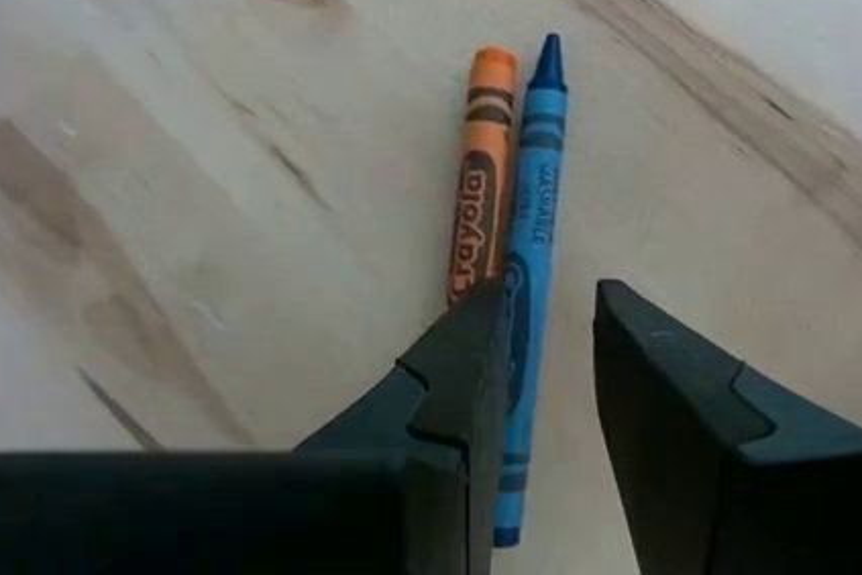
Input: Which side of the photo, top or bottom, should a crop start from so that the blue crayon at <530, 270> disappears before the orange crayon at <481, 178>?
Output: Bottom
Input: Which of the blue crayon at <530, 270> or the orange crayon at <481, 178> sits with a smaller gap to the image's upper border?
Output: The orange crayon
